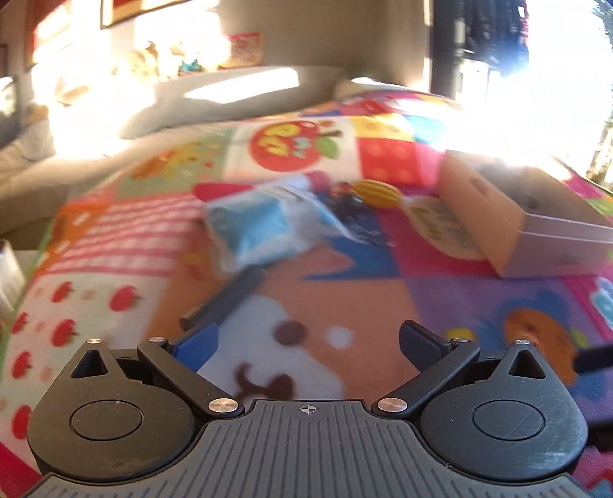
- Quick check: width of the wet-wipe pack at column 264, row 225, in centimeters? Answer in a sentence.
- A gripper closing on the wet-wipe pack at column 264, row 225 needs an opening of about 6.7 cm.
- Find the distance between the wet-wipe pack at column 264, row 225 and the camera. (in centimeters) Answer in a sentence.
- The range from the camera to the wet-wipe pack at column 264, row 225 is 23.0 cm.
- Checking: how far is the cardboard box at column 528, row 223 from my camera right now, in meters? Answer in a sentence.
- The cardboard box at column 528, row 223 lies at roughly 0.189 m from the camera.
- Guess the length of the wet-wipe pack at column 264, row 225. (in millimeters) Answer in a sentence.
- Judging from the image, the wet-wipe pack at column 264, row 225 is about 102 mm long.
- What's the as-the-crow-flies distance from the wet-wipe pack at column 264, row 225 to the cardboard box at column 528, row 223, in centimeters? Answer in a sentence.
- A straight line from the wet-wipe pack at column 264, row 225 to the cardboard box at column 528, row 223 would be 22.6 cm long.
